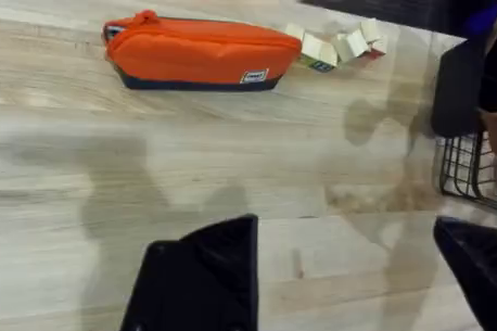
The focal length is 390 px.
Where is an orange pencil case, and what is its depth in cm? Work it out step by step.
Location: (192, 54)
Edges: (106, 49), (299, 54)
Apparent span = sqrt((299 - 106)^2 + (54 - 49)^2) = 193 px
Actual span: about 22.6 cm
Depth = focal length * actual span / apparent span = 390 * 22.6 / 193 = 45.7 cm
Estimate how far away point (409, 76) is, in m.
0.680
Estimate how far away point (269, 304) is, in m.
0.559
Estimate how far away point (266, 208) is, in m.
0.558
